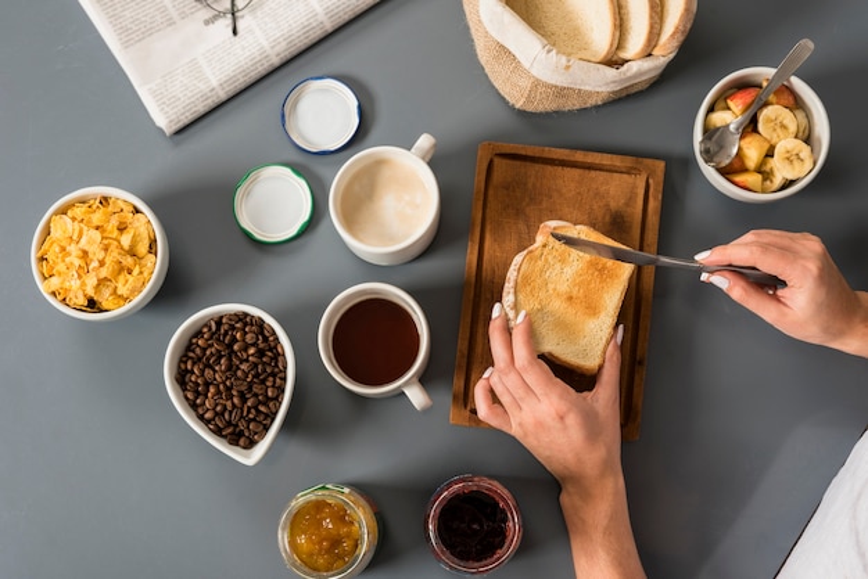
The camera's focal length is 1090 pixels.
**Question:** How wide do my fingers need to spread to hold the white coffee cup at [387, 202]?
**Answer:** 9.3 centimetres, roughly.

**Question:** Compared to 6 centimetres, is the white ceramic bowl at [190, 413] wider? Reply YES or NO.
**Answer:** YES

**Question:** What's the actual width across the sliced bread at [567, 297]?
**Answer:** About 10.5 centimetres across.

**Question:** Do you know how wide the bowl of coffee beans at [232, 378] is?
**Answer:** 10.3 centimetres

**Question:** Determine whether the bowl of cornflakes at [99, 254] is narrower than 25 centimetres. Reply YES or NO.
**Answer:** YES

**Question:** Taking depth into account, what's the distance between the white coffee cup at [387, 202] and the butter knife at [660, 259]?
**Answer:** Estimated: 22.9 centimetres.

**Question:** Give me the longest visible dimension of the butter knife at [660, 259].
**Answer:** around 18.5 centimetres

